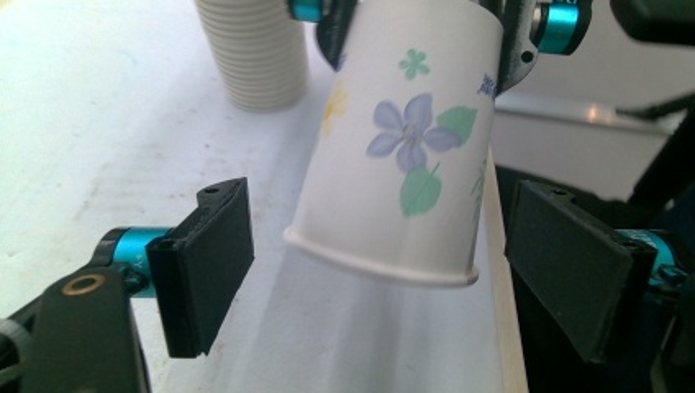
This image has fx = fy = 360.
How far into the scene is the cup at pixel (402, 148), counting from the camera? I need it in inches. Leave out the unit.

4.0

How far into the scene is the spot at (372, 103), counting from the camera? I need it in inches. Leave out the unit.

4.1

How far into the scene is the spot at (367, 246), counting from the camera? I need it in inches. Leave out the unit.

3.9

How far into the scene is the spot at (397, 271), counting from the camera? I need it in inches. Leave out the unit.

3.8

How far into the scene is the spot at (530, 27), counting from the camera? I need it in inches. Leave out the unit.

4.4

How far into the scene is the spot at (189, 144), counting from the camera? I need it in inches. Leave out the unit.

10.5

